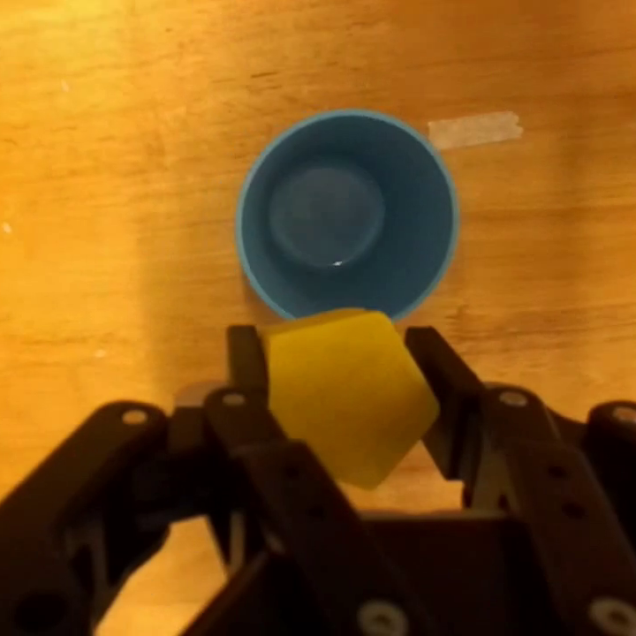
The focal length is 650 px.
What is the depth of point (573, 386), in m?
0.300
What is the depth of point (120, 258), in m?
0.305
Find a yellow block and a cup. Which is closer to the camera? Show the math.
Yellow block: pixel (352, 403), depth: about 14.2 cm
Cup: pixel (349, 197), depth: about 28.9 cm
Depths: 14.2 < 28.9
Closer: yellow block
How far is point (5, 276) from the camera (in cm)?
31.2
